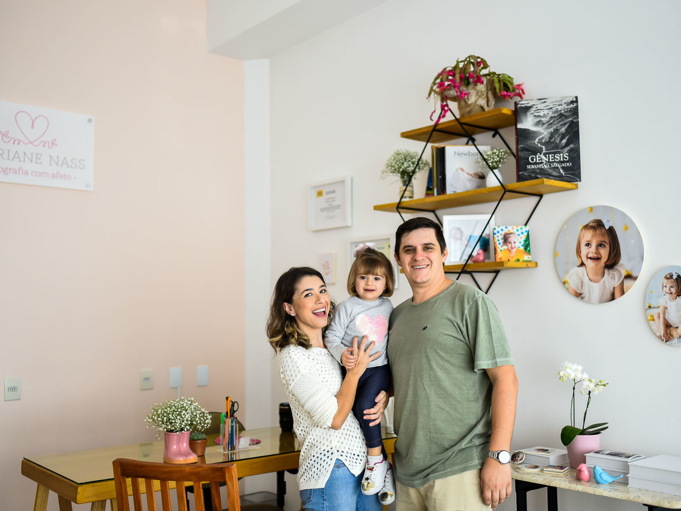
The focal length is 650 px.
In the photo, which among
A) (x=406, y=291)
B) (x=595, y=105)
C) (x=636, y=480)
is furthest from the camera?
(x=406, y=291)

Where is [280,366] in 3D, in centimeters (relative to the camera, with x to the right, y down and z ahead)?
(-19, 36, 207)

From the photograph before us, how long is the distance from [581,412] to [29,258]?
272cm

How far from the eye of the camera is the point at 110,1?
3.66 metres

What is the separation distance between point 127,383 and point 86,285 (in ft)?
1.92

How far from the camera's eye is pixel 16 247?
3284 mm

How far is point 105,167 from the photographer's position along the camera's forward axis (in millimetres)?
3595

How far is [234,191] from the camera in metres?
4.09

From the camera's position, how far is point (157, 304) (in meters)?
3.73

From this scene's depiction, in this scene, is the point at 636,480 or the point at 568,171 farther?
the point at 568,171

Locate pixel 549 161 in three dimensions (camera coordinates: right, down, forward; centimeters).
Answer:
(83, -37, 255)

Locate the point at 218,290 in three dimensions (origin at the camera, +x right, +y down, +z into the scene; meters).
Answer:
(-0.75, 0.21, 3.98)

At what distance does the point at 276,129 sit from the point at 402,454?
260cm

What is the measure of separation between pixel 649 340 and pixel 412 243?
3.16 ft

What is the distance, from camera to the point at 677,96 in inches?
90.0

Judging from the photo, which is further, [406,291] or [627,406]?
[406,291]

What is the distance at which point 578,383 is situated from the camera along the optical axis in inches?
99.4

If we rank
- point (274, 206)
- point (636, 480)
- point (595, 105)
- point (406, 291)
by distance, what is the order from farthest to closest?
point (274, 206)
point (406, 291)
point (595, 105)
point (636, 480)

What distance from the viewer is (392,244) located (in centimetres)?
333

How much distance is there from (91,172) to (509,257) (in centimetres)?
229

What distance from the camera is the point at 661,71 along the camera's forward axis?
2.34 meters

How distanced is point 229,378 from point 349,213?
1.30 m

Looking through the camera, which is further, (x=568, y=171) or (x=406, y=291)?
(x=406, y=291)
